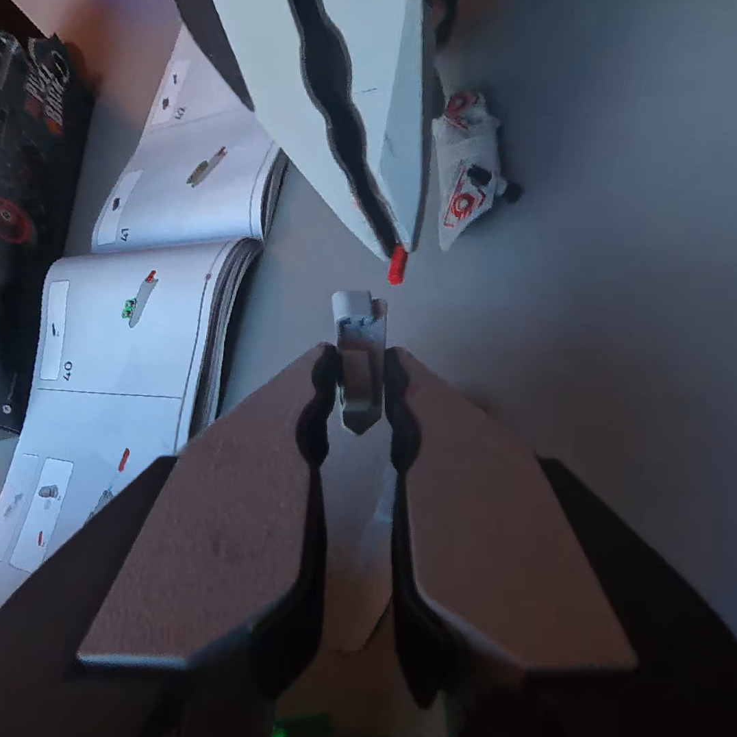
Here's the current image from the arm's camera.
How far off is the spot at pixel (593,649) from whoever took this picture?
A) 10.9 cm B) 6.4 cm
B)
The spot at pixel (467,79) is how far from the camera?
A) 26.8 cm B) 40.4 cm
A)
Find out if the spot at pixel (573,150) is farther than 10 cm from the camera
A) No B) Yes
B)
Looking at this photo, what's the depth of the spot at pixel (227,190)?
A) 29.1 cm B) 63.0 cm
A)
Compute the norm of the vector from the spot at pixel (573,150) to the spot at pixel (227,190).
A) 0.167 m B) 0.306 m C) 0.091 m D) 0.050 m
A)
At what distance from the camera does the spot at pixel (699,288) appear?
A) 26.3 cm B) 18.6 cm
B)
